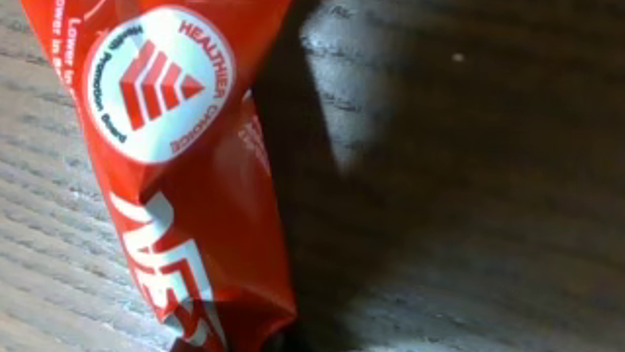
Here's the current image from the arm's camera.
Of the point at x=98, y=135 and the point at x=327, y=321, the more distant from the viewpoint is the point at x=327, y=321.
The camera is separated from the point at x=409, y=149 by 8.0 centimeters.
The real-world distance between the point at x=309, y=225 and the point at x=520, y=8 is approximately 3.9 centimeters.
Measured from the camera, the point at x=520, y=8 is 7.0 centimeters away.
